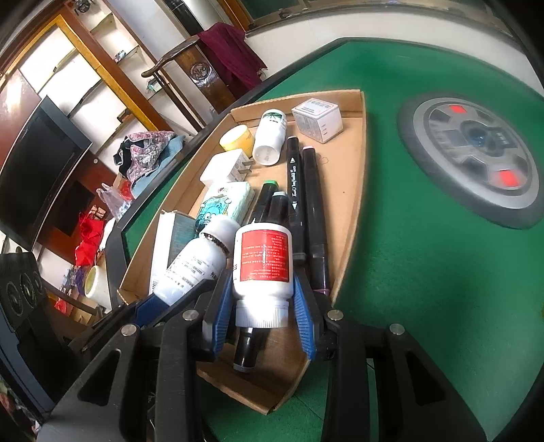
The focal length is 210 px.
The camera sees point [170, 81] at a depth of 127 centimeters.
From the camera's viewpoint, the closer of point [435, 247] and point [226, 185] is point [435, 247].
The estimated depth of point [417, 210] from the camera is 13 centimeters.
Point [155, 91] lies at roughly 132 centimeters from the camera.
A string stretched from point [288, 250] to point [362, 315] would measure 7 centimeters.
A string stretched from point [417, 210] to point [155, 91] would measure 190 centimeters.
